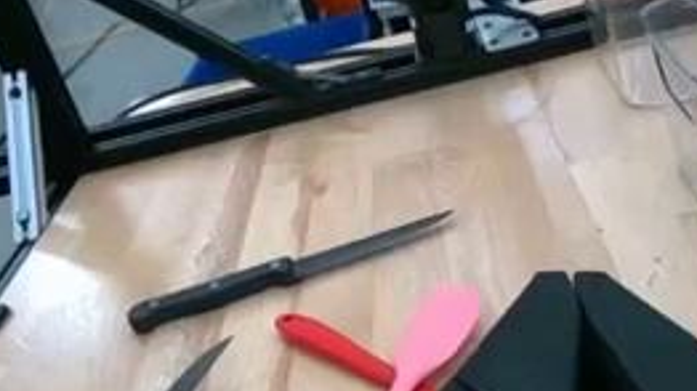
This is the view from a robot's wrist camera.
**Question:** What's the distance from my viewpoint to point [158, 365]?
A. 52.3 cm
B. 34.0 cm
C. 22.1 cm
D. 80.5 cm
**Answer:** A.

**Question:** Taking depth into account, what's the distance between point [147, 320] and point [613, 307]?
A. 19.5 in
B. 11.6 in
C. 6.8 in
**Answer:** A.

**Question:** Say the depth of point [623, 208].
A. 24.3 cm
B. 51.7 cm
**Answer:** B.

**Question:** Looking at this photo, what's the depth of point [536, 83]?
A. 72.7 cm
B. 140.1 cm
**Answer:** A.

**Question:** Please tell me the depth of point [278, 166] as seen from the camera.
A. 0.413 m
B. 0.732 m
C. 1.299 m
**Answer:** B.

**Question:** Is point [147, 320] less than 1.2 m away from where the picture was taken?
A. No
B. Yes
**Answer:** B.

